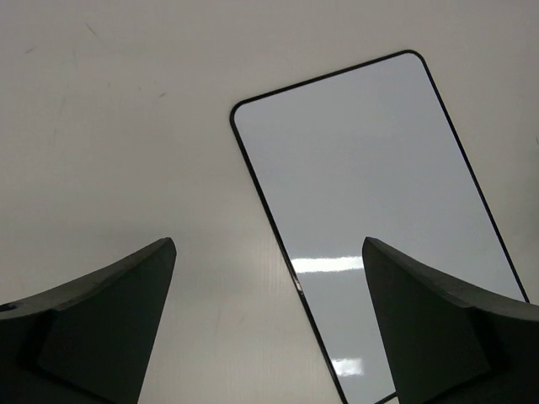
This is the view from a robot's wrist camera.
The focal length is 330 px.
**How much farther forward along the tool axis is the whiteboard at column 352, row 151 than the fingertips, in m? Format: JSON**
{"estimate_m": 0.254}

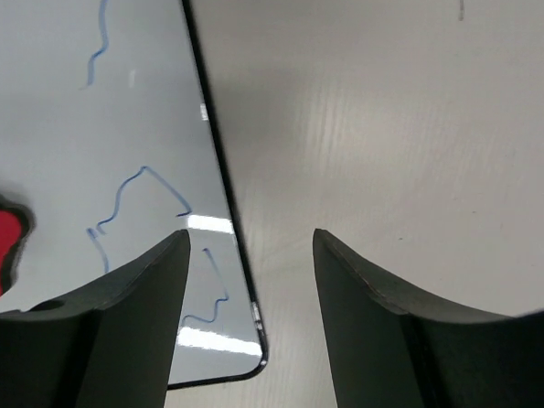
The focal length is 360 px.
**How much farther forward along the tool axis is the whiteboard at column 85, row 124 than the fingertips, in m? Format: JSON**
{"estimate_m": 0.094}

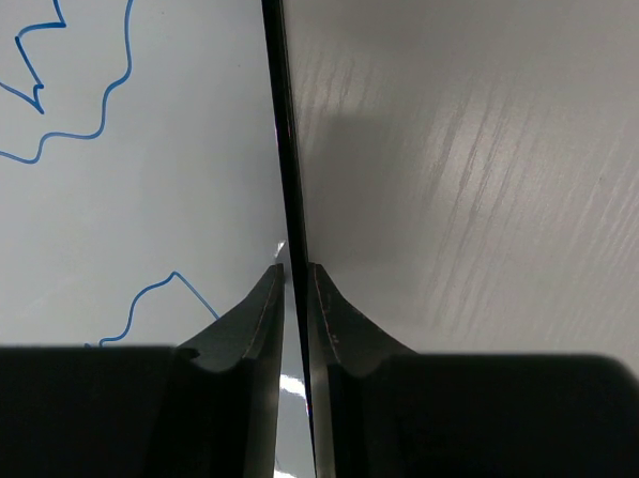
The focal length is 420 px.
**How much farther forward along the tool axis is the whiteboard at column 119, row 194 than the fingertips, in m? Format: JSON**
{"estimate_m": 0.033}

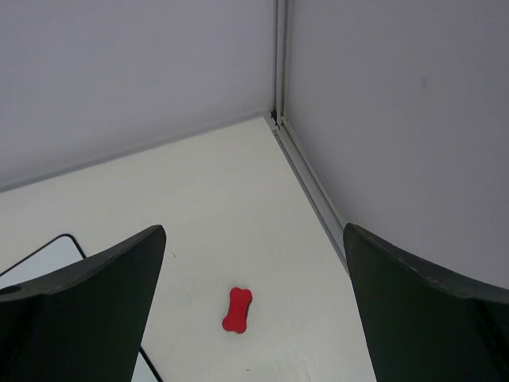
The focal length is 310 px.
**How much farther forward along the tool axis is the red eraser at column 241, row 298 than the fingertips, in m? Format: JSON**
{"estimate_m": 0.120}

